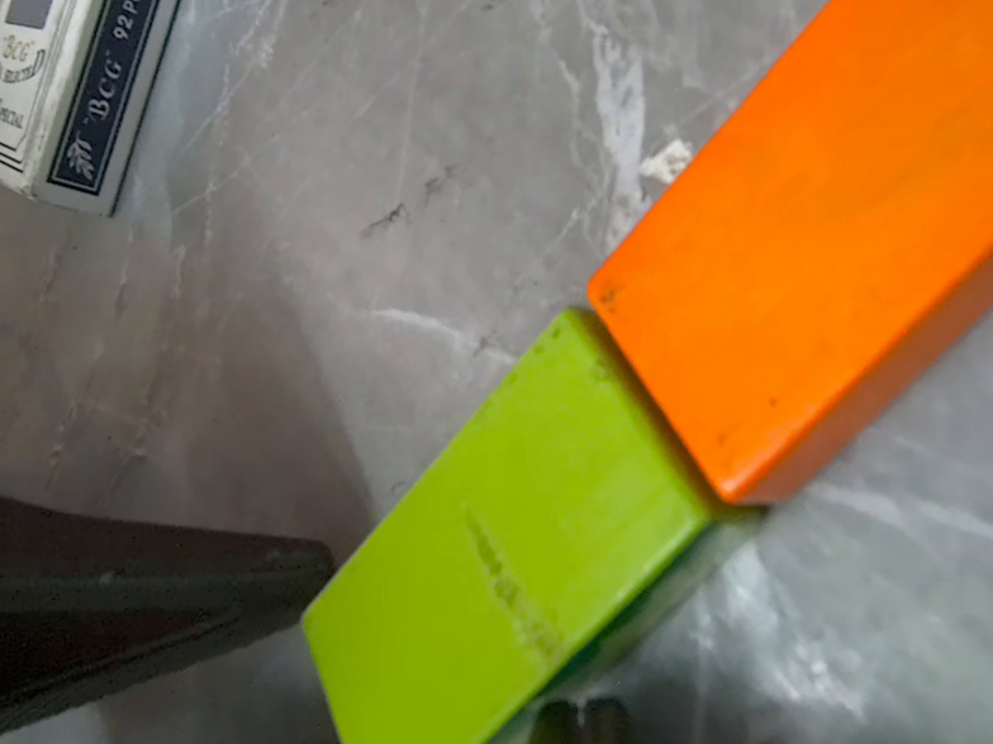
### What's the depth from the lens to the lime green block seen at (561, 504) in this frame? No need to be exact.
9 centimetres

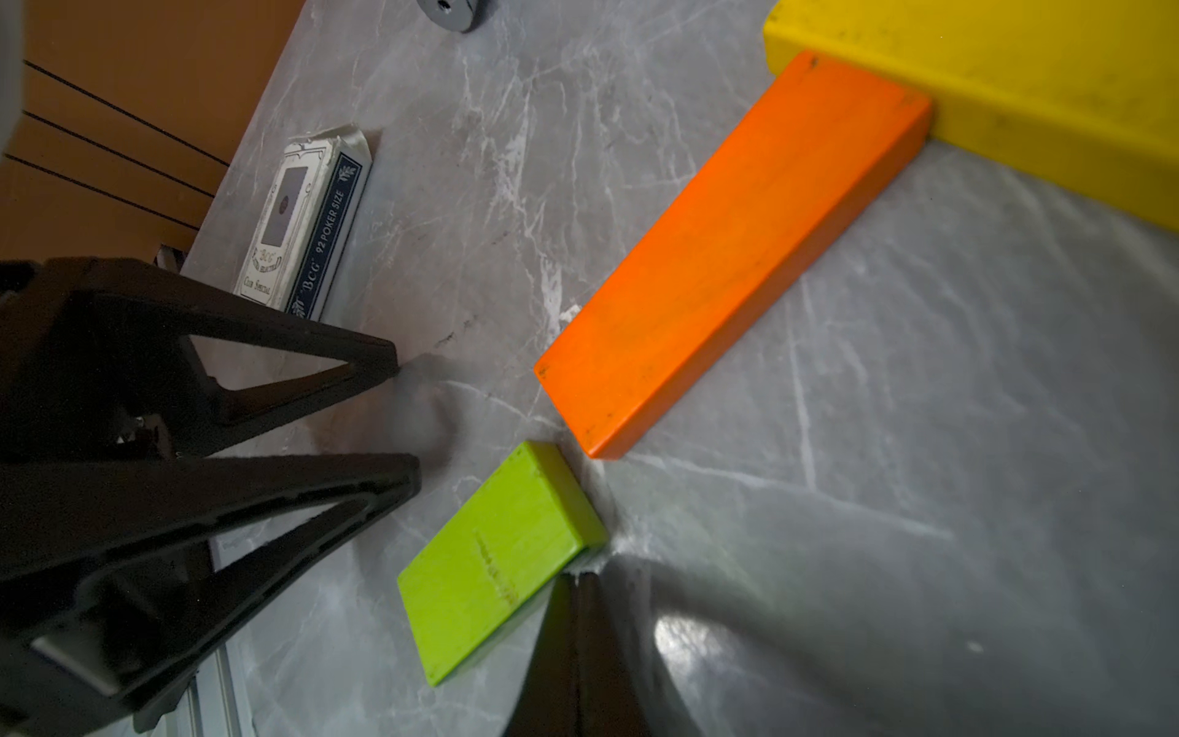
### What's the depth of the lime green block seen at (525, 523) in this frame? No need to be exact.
10 centimetres

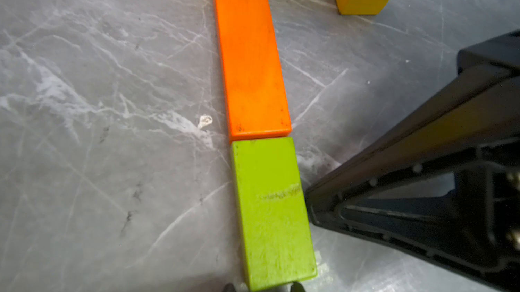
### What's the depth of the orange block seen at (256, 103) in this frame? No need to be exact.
11 centimetres

